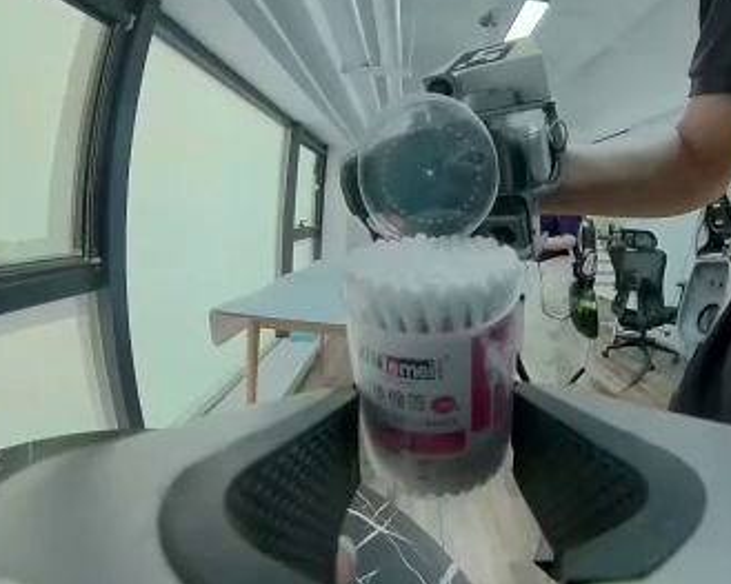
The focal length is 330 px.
Prompt: Between the spot at (232, 145) and the cotton swab container seen at (432, 376), what's closest to the camera?
Response: the cotton swab container seen at (432, 376)

Prompt: Between the spot at (425, 338) and the spot at (367, 420), what's closest to the camera?
Response: the spot at (425, 338)

Prompt: Between the spot at (158, 94) and the spot at (158, 254), what's closest to the camera?
Response: the spot at (158, 94)

Prompt: If you stretched a string from the cotton swab container seen at (432, 376) straight to the spot at (196, 167), how long would it be in metres?
Response: approx 1.70 meters

